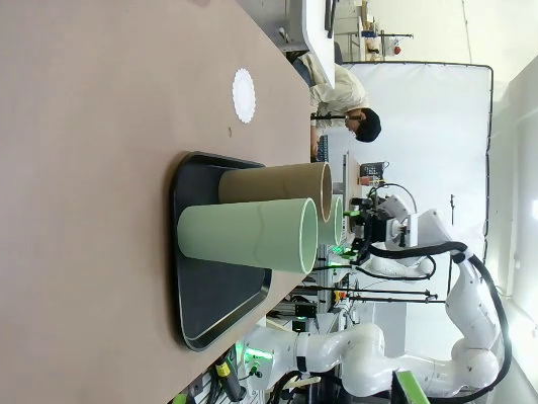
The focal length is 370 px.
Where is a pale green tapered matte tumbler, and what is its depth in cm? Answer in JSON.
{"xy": [265, 233], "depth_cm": 37.1}
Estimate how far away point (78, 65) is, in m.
0.23
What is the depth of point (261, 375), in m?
0.98
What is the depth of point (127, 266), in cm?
33.8
